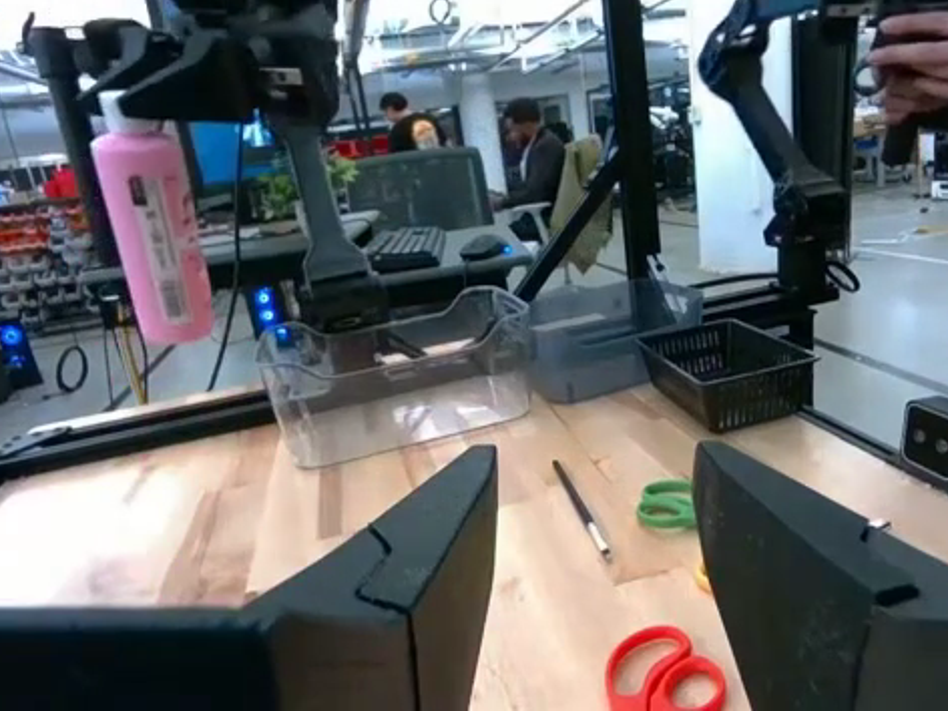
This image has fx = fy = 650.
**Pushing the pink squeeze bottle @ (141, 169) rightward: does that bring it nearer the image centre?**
Yes.

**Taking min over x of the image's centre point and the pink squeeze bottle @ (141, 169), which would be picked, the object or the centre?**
The object.

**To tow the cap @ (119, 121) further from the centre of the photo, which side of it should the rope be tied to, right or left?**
Left.

